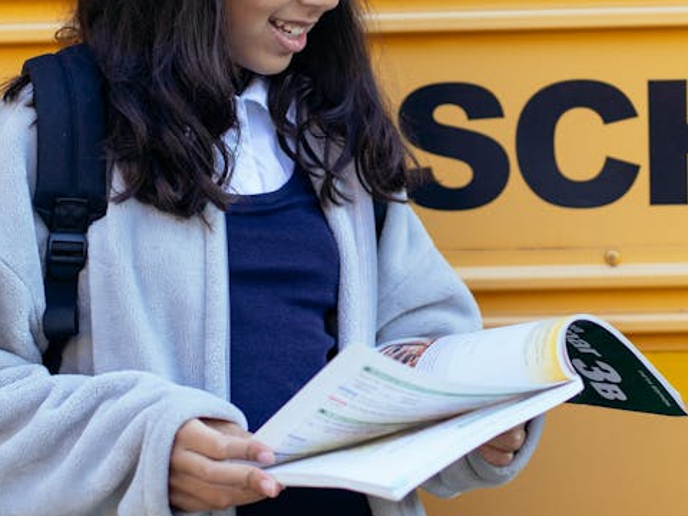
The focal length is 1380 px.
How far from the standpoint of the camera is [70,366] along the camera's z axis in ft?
4.08

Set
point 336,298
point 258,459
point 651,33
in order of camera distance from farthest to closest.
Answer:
point 651,33 > point 336,298 > point 258,459

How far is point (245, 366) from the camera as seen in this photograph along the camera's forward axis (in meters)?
1.24

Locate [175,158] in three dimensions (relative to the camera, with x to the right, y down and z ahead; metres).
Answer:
(-0.14, -0.09, 1.22)

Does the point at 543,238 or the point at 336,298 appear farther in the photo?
the point at 543,238

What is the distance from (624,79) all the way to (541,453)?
468 mm

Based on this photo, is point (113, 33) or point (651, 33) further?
point (651, 33)

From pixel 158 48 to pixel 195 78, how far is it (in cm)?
5

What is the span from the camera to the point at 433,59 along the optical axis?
167cm

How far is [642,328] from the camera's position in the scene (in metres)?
1.66

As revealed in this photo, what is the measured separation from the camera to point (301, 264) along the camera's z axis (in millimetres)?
1278

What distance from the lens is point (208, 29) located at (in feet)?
4.11

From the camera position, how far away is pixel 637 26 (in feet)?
5.30

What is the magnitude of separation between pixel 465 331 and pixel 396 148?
20 cm

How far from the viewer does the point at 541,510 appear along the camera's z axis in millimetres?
1700

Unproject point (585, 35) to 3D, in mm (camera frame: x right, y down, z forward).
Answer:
(289, -267, 1632)

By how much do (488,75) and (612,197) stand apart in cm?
21

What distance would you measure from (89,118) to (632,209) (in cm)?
71

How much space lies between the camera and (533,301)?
1681mm

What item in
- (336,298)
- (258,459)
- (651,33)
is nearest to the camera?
(258,459)

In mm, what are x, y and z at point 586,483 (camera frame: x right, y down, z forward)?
(299, 278, 1691)

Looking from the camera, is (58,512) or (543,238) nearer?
(58,512)

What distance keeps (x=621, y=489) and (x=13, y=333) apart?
827mm
